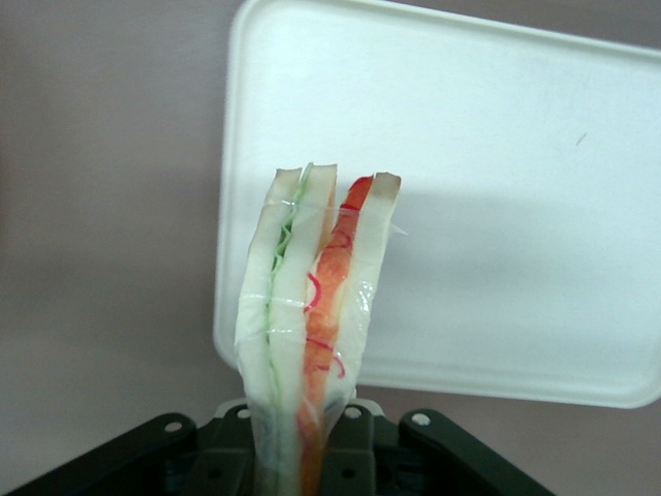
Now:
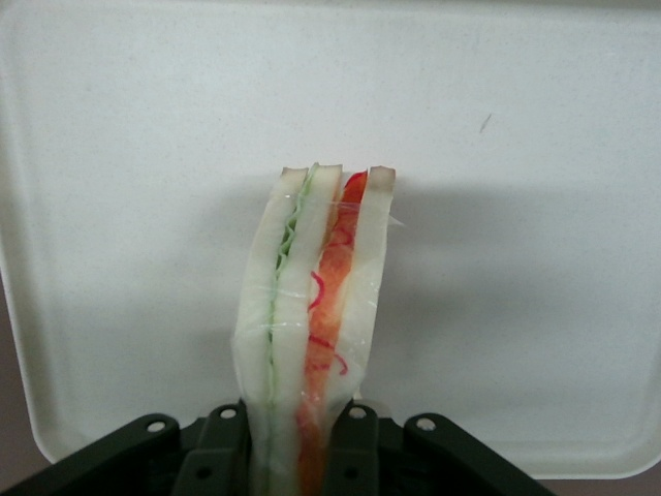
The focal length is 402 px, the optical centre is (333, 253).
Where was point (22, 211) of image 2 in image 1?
[240, 160]
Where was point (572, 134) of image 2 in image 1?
[640, 154]
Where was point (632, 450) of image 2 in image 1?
[636, 388]
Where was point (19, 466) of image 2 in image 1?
[190, 354]
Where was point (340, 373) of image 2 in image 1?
moved
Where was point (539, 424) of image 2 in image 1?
[575, 362]
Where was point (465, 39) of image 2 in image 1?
[581, 77]
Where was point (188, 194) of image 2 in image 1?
[364, 163]
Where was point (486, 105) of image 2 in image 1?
[586, 126]
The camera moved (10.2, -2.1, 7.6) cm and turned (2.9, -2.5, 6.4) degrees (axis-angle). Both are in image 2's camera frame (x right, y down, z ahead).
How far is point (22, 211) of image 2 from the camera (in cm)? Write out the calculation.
In image 1: (240, 160)
Lens distortion: small
With the camera's turn undone = (240, 160) rotated by (-2.9, 2.5, -6.4) degrees = (251, 192)
Shift in x = 251 - 22 = 229 px
Pixels from centre = 251 - 333 = -82 px
Depth = (focal length × move right - pixels from centre × move ahead) / shift = (402 × 10.2 - (-82) × 7.6) / 229 = (4100.4 - (-623.2)) / 229 = 4723.6 / 229 = 20.6 cm
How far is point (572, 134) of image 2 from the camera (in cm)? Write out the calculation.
In image 1: (640, 154)
Lens distortion: small
With the camera's turn undone = (640, 154) rotated by (-2.9, 2.5, -6.4) degrees = (652, 137)
Shift in x = 652 - 572 = 80 px
Pixels from centre = 652 - 333 = 319 px
Depth = (focal length × move right - pixels from centre × move ahead) / shift = (402 × 10.2 - 319 × 7.6) / 80 = (4100.4 - 2424.4) / 80 = 1676 / 80 = 20.9 cm
